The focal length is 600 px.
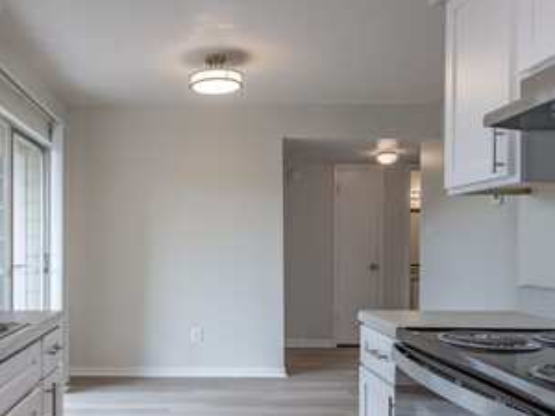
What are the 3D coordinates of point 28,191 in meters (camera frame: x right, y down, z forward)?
(-1.93, -0.13, 4.46)

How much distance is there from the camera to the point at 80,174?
17.2 ft

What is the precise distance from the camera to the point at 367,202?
7.28m

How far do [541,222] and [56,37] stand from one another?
112 inches

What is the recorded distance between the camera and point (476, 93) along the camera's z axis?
232 cm

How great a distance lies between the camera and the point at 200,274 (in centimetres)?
529

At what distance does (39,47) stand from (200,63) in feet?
3.53

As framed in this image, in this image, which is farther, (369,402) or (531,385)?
(369,402)

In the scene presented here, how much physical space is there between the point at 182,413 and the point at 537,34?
3.18m

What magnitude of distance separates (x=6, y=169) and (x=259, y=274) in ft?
7.79

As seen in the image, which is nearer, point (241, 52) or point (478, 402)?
point (478, 402)

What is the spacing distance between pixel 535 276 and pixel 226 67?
2.63 meters

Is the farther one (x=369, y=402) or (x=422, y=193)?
(x=422, y=193)

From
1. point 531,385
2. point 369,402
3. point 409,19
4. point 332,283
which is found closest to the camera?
point 531,385

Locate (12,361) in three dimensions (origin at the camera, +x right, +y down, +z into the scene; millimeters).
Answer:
(-792, 457, 1670)

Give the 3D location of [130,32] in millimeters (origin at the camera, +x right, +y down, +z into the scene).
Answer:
(-883, -1035, 3564)

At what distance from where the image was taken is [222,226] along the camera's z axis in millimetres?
5315

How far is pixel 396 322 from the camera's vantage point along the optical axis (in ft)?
6.87

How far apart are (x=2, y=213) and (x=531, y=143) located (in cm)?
316

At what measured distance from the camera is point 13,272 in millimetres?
3972

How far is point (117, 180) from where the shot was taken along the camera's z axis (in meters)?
5.28

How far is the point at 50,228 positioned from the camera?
485 centimetres

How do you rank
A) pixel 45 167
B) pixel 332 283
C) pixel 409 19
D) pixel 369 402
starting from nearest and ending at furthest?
pixel 369 402 < pixel 409 19 < pixel 45 167 < pixel 332 283
